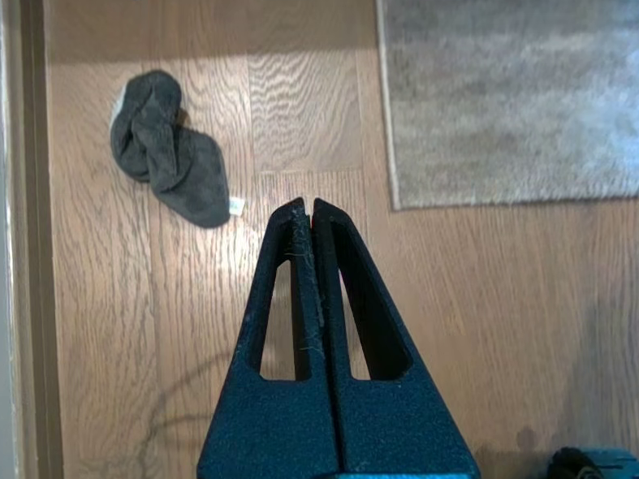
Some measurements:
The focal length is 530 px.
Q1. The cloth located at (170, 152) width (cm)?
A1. 9.8 cm.

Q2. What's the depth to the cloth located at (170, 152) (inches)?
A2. 21.9 in.

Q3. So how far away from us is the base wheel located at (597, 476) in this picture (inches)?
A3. 17.7 in.

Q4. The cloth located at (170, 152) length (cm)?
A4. 18.2 cm.

